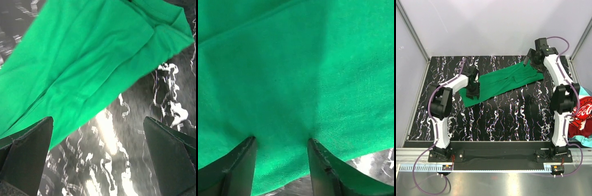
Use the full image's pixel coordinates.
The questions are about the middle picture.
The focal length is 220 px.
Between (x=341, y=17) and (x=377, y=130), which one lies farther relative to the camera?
(x=377, y=130)

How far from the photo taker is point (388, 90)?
0.138 meters

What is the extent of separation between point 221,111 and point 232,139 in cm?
2.1

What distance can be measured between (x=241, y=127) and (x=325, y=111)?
5.4 centimetres

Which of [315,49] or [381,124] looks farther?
[381,124]

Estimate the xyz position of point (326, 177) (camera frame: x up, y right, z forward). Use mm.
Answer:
(-33, 13, 92)

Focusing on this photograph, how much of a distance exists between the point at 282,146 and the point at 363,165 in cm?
7.4

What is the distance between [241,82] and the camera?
0.126 metres

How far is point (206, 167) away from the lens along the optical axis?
0.089m

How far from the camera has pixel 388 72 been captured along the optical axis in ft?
0.437

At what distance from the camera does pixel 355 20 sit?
11.8cm

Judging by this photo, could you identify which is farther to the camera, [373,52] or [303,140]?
[303,140]

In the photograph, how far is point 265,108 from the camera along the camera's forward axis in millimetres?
136

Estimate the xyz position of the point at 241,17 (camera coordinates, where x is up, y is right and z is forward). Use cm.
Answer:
(4.0, -2.8, 11.3)

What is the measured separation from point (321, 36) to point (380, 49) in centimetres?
3.5

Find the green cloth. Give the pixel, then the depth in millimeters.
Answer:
[283,62], 123 millimeters

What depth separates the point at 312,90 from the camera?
0.133 meters

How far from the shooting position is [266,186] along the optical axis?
0.531ft
